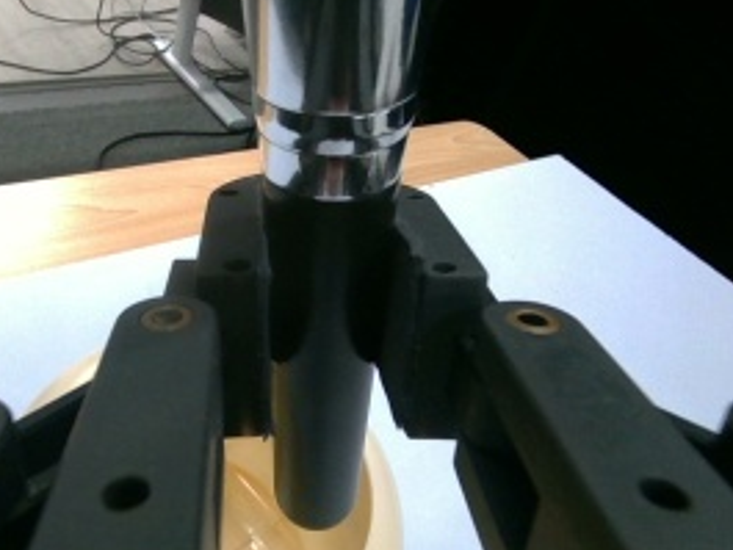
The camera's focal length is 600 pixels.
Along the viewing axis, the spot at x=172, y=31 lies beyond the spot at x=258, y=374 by 193.5 cm.
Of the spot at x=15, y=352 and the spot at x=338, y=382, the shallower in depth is the spot at x=338, y=382.
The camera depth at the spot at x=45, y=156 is 133.3 cm.
